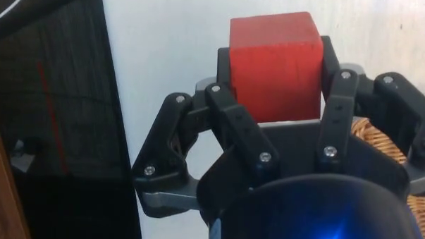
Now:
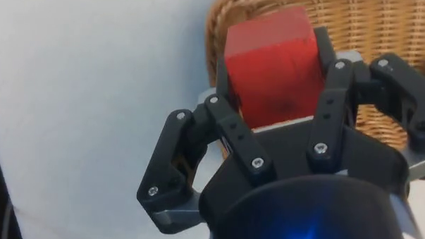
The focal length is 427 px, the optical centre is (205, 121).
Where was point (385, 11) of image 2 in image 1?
out of view
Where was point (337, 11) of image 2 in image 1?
out of view
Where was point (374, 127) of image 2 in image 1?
out of view
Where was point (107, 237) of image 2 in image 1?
out of view
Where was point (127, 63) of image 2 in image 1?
hidden
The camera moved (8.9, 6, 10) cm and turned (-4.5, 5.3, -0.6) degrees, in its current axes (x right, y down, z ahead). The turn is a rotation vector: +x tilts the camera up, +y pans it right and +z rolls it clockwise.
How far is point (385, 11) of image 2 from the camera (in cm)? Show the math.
Match in image 1: out of view, so can't triangulate
Depth by eye ≈ 34.7 cm
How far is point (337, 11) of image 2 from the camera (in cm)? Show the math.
Match in image 1: out of view, so can't triangulate
Depth by eye ≈ 34.9 cm
